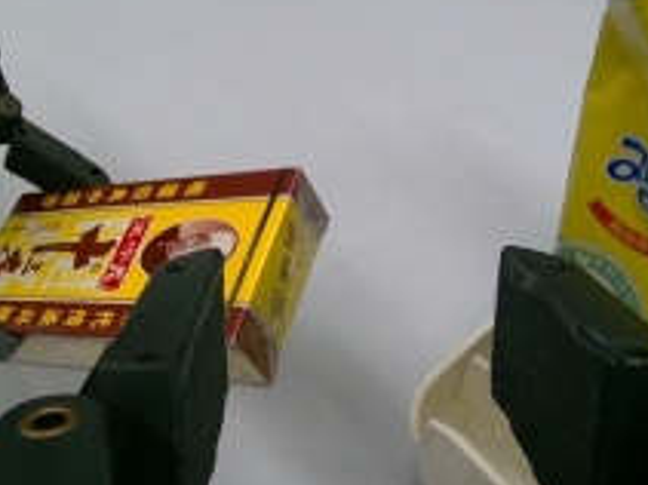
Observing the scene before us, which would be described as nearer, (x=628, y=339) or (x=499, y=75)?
(x=628, y=339)

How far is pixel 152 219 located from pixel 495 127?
239 millimetres

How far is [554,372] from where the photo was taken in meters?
0.083

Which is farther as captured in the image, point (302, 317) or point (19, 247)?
point (302, 317)

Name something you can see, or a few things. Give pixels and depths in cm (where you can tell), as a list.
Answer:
- tray (483, 483): 18.4 cm
- box (148, 259)

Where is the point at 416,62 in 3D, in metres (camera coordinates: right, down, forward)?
(0.056, -0.110, 0.414)

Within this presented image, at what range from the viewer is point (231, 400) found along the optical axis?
28.9 cm

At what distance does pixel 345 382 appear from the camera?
0.961 ft

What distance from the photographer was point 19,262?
211 mm

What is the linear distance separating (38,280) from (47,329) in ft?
0.070

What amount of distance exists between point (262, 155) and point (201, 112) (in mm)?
53

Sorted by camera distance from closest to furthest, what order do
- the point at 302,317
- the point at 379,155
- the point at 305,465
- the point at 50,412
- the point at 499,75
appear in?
1. the point at 50,412
2. the point at 305,465
3. the point at 302,317
4. the point at 379,155
5. the point at 499,75

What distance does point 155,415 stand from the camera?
70 millimetres

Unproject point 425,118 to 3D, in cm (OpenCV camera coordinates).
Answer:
(5.8, -7.1, 38.6)

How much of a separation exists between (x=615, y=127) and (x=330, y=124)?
0.745ft

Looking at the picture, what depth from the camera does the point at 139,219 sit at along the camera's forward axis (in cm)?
20.4

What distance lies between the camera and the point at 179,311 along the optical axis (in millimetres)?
81

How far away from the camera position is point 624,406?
0.071 metres
